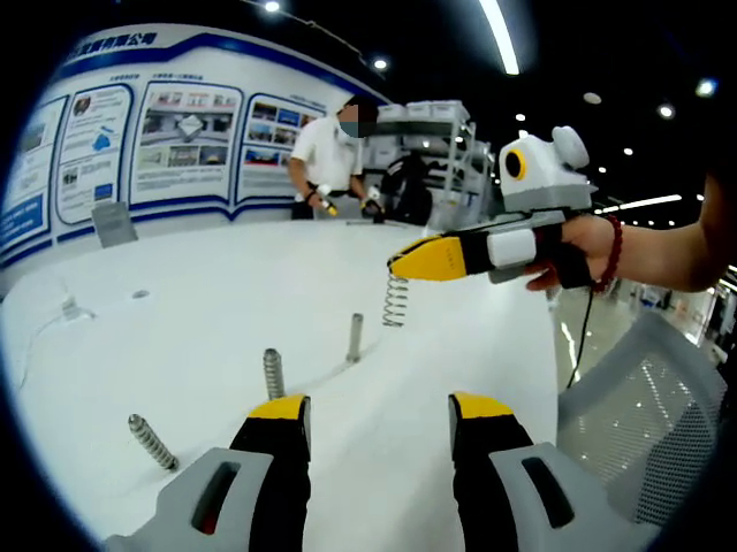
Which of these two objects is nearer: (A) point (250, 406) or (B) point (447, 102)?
(A) point (250, 406)

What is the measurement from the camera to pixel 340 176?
1.502 metres

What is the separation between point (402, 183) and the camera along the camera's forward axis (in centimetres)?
236.9

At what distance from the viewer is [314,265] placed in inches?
22.67

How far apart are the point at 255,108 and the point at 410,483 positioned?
2.584 metres

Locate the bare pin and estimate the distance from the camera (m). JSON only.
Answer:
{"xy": [355, 336], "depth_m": 0.256}

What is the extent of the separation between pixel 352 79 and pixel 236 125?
5.592 ft

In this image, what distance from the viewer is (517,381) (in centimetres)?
25.3

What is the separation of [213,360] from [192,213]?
6.785 feet

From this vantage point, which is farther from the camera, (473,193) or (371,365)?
(473,193)

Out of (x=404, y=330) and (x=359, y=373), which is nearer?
(x=359, y=373)

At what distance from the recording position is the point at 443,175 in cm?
204.8

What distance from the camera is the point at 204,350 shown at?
0.229 metres

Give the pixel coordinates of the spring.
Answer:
(394, 301)

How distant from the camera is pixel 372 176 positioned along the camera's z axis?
2.689 metres

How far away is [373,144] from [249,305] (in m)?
2.969

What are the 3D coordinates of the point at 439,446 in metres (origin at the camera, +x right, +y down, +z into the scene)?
(0.055, 0.141, 0.168)

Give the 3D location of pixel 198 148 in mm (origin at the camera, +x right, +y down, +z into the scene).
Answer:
(-1467, -1108, 1408)

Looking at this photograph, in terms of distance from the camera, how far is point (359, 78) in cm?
240.2
